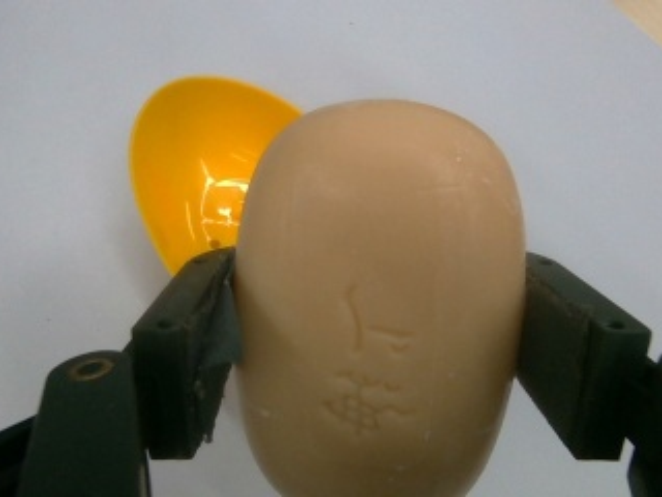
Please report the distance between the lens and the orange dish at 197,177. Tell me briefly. 178 mm, roughly.
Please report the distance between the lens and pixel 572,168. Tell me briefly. 249 mm, roughly.
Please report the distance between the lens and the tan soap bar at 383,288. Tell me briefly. 74 mm, roughly.
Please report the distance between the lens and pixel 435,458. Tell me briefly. 80 mm, roughly.
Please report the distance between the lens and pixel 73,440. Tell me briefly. 52 mm, roughly.
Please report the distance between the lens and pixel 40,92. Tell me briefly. 220 mm, roughly.
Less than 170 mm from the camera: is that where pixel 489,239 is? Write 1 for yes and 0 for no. 1
